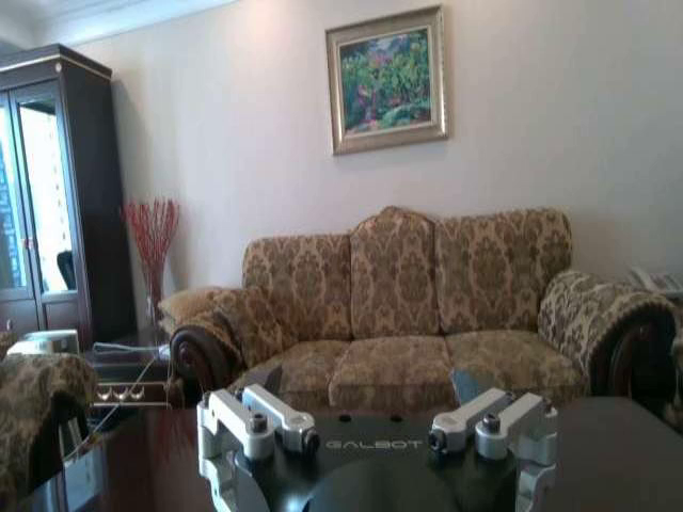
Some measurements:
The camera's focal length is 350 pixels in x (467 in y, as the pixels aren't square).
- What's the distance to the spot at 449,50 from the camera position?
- Roughly 2.215 m.
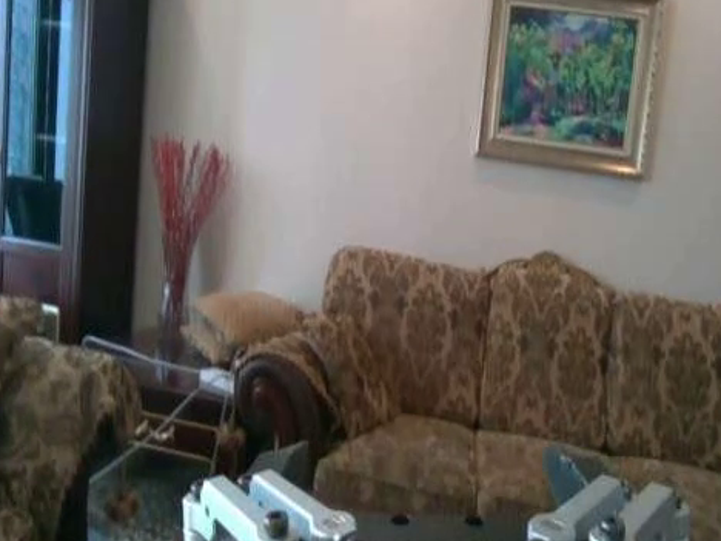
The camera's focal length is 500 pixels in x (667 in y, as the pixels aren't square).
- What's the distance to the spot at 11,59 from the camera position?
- Roughly 2.458 m.
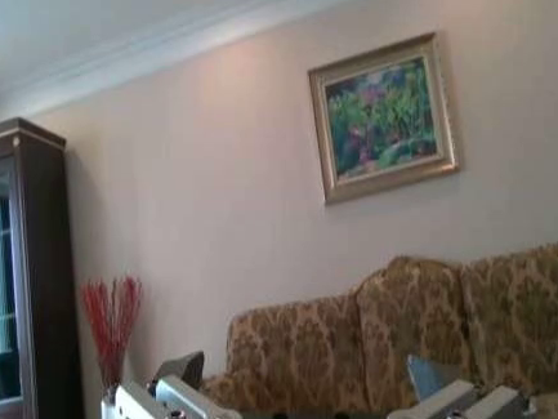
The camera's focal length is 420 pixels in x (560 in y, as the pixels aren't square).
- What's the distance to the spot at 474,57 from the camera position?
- Roughly 2.389 m.
